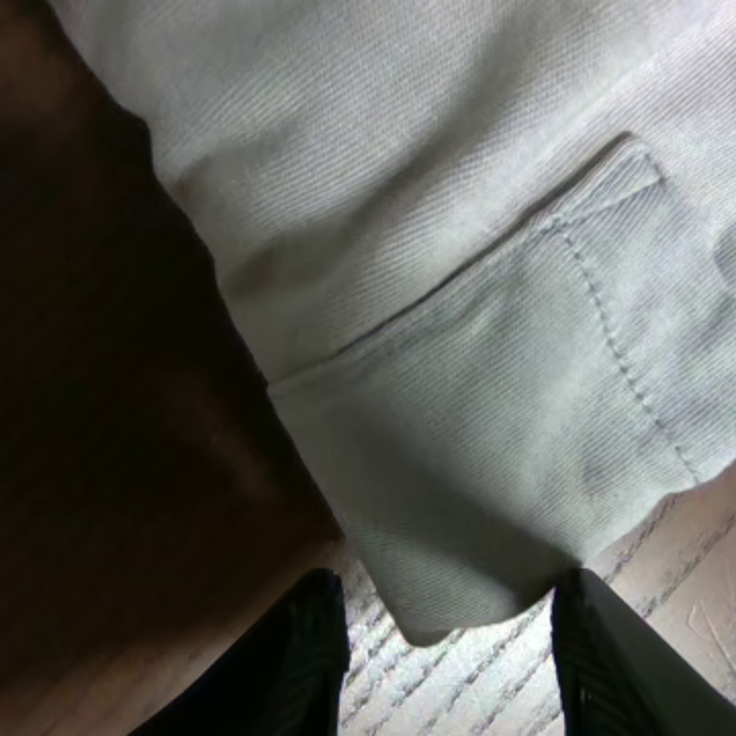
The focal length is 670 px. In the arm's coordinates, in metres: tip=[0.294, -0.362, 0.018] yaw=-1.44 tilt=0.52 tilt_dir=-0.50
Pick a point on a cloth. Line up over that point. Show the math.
Cloth: pixel (585, 221)
Where the gripper would land: (445, 603)
Error right in the picture ~ 0.009 m
Error up in the picture ~ 0.051 m
Picture right, in the arm's axes = (cos(yaw), sin(yaw)) = (cos(-1.44), sin(-1.44)) = (0.130, -0.991)
Picture up, in the arm's axes = (-sin(yaw), cos(yaw)) = (0.991, 0.130)
Move = error right * picture right + error up * picture up = 0.009 * (0.130, -0.991) + 0.051 * (0.991, 0.130) = (0.052, -0.002) m
New position = tip + move = (0.294, -0.362) + (0.052, -0.002) = (0.346, -0.364) m
Length of the move = sqrt(0.052**2 + (-0.002)**2) = 0.052 m
Already lined up (within 0.02 m)? 0.052 >= 0.02, so no
